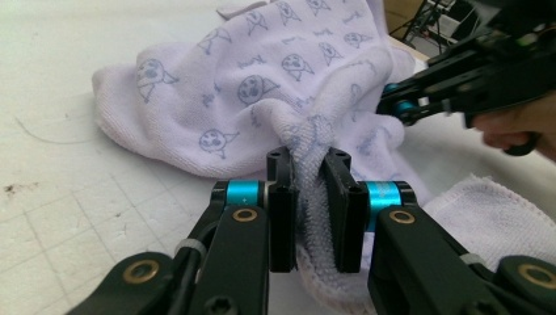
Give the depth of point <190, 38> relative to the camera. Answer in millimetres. 295 mm
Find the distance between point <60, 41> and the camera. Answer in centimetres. 23.6 cm
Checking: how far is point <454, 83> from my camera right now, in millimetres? 204 mm
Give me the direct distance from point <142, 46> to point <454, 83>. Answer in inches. 10.4 in
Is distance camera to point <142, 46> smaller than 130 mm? No
